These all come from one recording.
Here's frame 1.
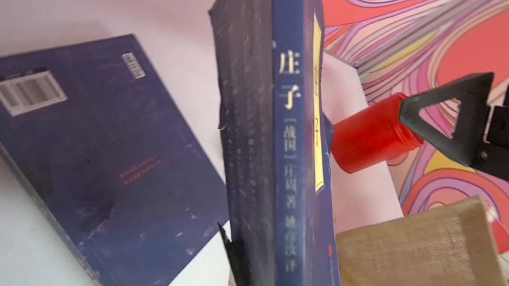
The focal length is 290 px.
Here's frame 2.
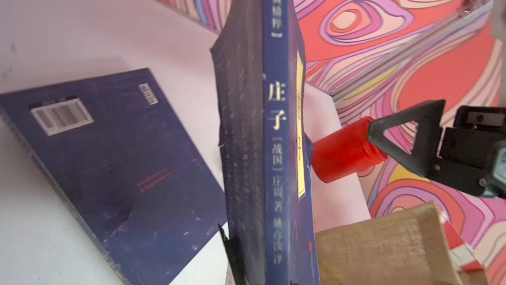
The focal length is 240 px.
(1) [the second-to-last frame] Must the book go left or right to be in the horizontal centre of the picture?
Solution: Right
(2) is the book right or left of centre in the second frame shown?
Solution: Left
